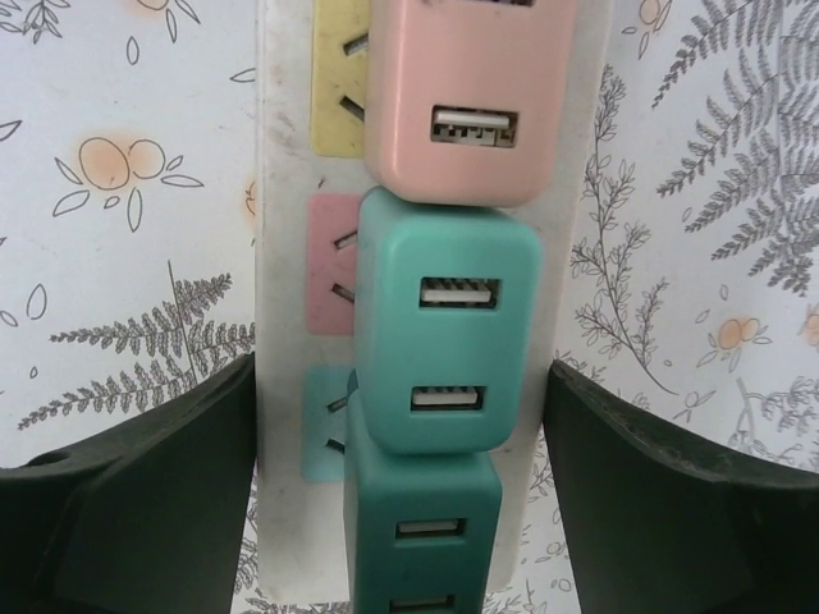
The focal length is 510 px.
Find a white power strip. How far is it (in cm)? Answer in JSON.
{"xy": [302, 562], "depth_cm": 13.6}
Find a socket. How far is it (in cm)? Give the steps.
Position in the image: (330, 211)
Edges: (327, 334), (335, 194)
Size in the image = sqrt((335 - 327)**2 + (334 - 194)**2) = 140 px
True size ~ 3.2 cm
Distance from the camera = focal length * true size / size in the image = 510 * 3.2 / 140 = 11.7 cm
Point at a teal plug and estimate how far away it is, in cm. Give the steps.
Position in the image: (448, 274)
Edges: (418, 453), (455, 206)
Size in the image = sqrt((455 - 418)**2 + (453 - 206)**2) = 250 px
True size ~ 4.5 cm
Distance from the camera = focal length * true size / size in the image = 510 * 4.5 / 250 = 9.2 cm
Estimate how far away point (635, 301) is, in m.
0.184
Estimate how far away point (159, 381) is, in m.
0.146
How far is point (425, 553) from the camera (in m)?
0.094
